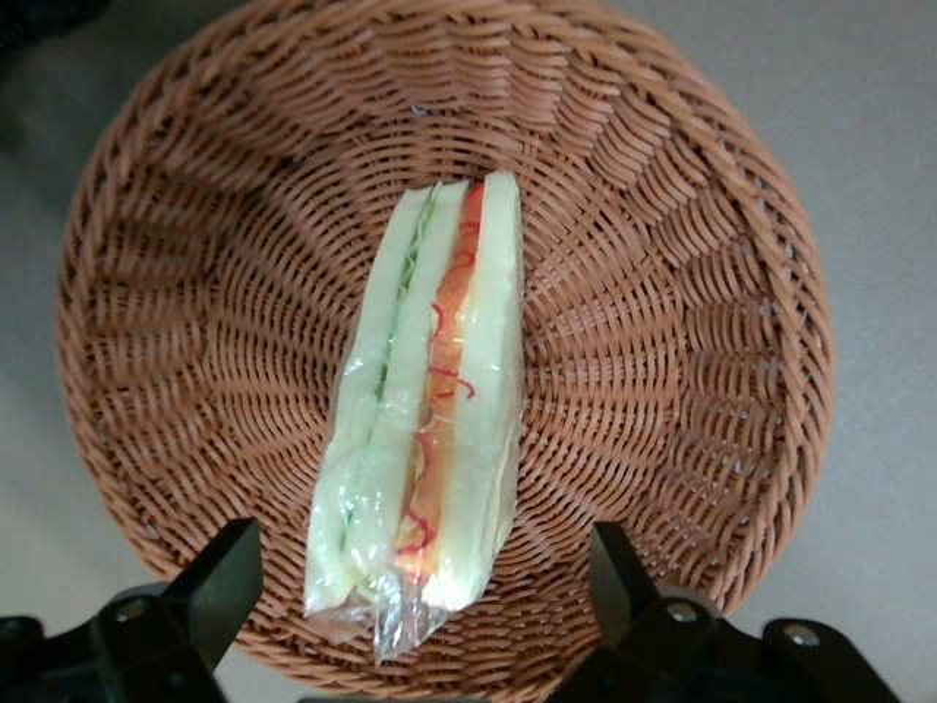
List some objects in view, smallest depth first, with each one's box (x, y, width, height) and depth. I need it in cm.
1. wrapped sandwich: [305, 171, 218, 488]; 15.0 cm
2. brown wicker basket: [57, 0, 775, 702]; 24.8 cm

